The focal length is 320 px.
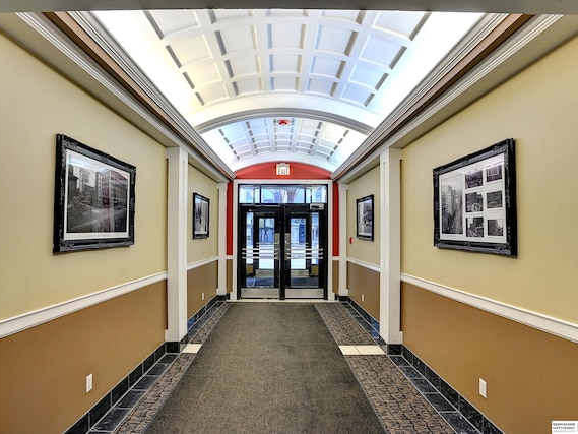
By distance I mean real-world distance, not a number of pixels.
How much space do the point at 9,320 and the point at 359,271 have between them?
5.51m

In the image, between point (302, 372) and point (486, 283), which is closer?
point (486, 283)

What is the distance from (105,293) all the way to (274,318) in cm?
353

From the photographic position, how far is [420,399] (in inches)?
117

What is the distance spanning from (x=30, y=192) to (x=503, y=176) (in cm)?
308

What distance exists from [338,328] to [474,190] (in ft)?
11.1

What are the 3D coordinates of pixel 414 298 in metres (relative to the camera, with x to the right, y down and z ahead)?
(1.46, 0.95, 3.78)

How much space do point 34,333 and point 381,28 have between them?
11.9 feet

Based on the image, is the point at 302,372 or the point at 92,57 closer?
the point at 92,57

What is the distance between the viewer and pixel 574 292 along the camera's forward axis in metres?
1.77

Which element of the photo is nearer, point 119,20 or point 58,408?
point 58,408

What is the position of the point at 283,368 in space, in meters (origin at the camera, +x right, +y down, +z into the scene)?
(-0.06, 1.71, 3.59)

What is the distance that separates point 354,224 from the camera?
264 inches

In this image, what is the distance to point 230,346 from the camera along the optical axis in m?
4.27

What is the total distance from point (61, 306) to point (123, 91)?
1735 mm

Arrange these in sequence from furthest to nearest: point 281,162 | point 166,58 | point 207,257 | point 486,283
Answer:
point 281,162, point 207,257, point 166,58, point 486,283

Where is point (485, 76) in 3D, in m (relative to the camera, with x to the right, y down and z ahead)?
(1.36, -0.97, 2.27)

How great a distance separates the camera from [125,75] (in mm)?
2466

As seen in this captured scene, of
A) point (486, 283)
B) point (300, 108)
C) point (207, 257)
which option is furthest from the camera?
point (207, 257)

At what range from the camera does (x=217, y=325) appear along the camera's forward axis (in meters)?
5.24

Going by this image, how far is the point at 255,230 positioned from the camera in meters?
7.49

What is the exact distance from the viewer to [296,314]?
6.03m

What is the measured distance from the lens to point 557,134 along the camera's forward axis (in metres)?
1.90
